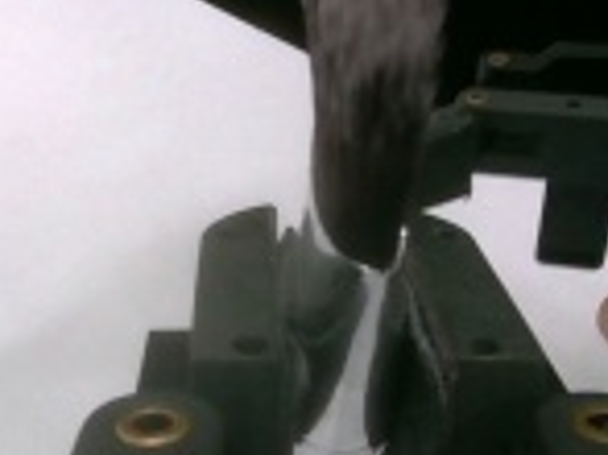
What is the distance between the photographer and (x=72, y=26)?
0.484 m

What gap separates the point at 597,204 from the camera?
0.749ft

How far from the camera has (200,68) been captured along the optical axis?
1.595 ft

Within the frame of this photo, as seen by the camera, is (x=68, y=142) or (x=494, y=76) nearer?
(x=494, y=76)

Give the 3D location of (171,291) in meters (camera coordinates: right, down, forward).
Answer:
(-0.049, 0.024, 0.329)

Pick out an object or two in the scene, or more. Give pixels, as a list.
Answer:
- grey bristles (374,43)
- silver ferrule (332,423)

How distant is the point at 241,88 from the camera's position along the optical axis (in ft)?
1.580

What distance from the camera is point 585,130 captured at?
215 mm

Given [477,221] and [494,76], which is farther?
[477,221]

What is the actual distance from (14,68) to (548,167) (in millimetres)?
294

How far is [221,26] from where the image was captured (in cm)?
53.9

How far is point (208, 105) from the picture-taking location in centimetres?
45.4

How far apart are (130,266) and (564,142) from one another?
0.175 meters

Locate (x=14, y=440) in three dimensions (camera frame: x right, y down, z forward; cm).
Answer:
(-8.4, 6.2, 25.4)

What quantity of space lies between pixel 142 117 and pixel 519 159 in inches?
9.65

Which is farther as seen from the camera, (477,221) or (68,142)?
(477,221)

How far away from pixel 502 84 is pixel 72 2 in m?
0.343

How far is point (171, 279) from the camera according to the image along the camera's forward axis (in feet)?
1.097
